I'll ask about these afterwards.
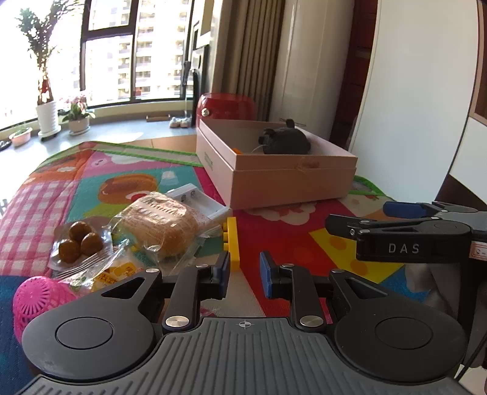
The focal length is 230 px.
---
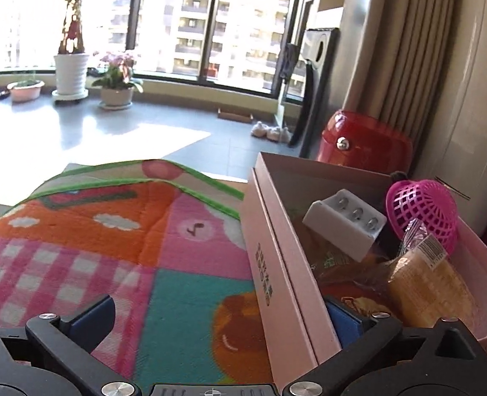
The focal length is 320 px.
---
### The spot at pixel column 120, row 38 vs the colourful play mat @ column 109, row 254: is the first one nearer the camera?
No.

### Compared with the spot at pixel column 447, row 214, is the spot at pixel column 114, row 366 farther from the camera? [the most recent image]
No.

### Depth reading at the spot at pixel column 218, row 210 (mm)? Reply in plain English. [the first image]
I'd say 253 mm.

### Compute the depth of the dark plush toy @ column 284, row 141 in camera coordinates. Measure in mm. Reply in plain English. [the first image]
It's 380 mm away.

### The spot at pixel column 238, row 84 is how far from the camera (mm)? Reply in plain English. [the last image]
Roughly 2777 mm from the viewpoint.

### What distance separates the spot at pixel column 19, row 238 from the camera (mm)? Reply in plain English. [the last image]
Roughly 206 mm.

